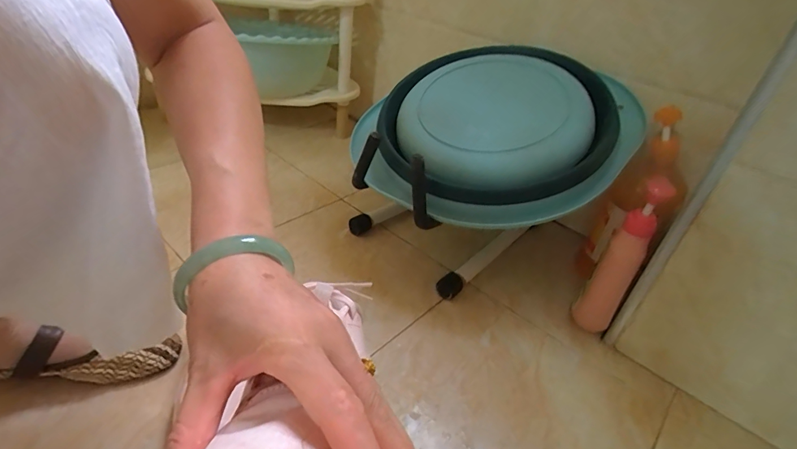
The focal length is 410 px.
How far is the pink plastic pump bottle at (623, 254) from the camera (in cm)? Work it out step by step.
Edge pixels: (668, 179), (583, 329)
Real size ≈ 22.9 cm
Apparent size = √((668 - 583)² + (329 - 179)²) = 172 px
Depth = focal length × real size / apparent size = 410 × 22.9 / 172 = 54.6 cm
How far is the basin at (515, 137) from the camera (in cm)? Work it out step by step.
Edge pixels: (351, 137), (644, 137)
Real size ≈ 42.0 cm
Apparent size = 644 - 351 = 293 px
Depth = focal length × real size / apparent size = 410 × 42.0 / 293 = 58.8 cm
